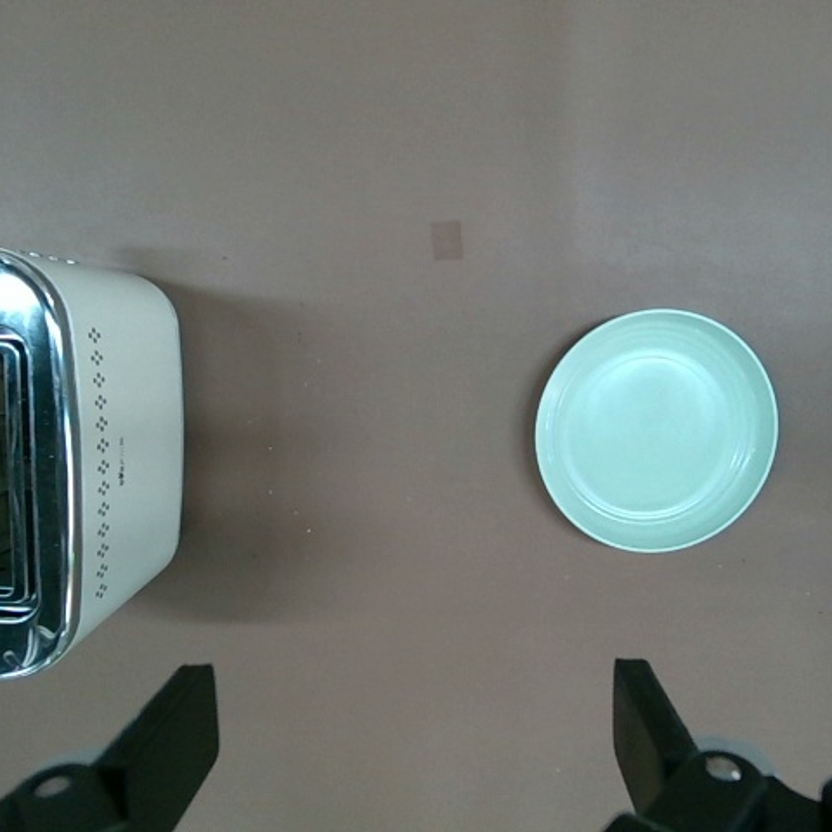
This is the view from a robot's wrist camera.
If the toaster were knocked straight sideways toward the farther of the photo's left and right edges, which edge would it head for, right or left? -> right
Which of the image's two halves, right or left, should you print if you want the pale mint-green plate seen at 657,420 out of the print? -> left
